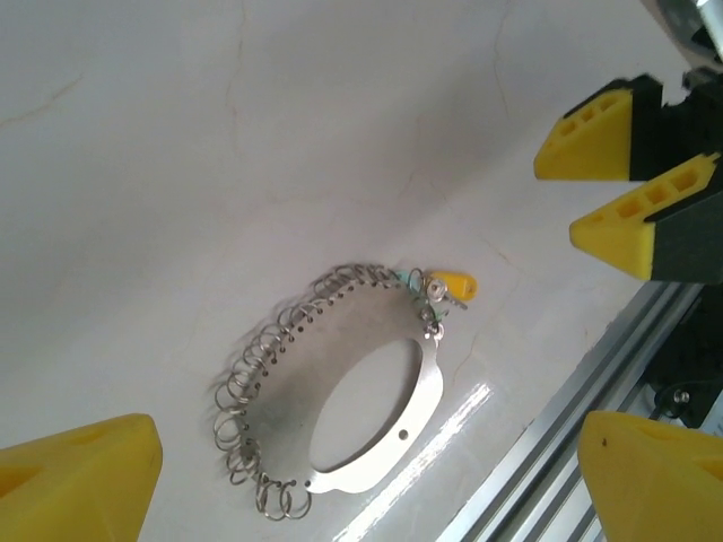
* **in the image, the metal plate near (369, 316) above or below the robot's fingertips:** above
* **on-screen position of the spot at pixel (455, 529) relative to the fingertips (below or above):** below
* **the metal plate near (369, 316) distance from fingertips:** 24.6 centimeters
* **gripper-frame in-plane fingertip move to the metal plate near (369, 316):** right by 0.3 centimeters; down by 10.7 centimeters
